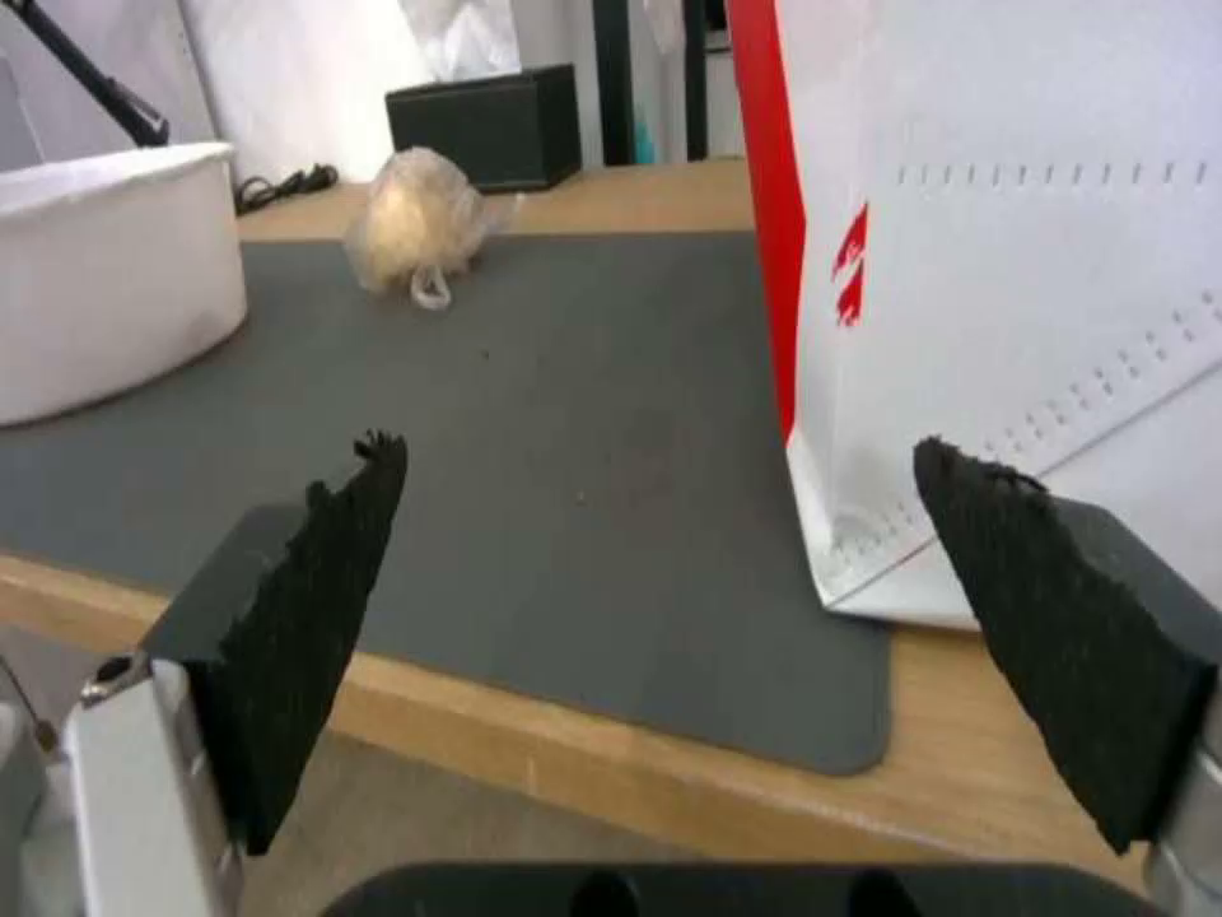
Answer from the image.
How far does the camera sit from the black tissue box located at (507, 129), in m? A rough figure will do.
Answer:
0.71 m
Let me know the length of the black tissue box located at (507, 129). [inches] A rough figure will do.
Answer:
9 in
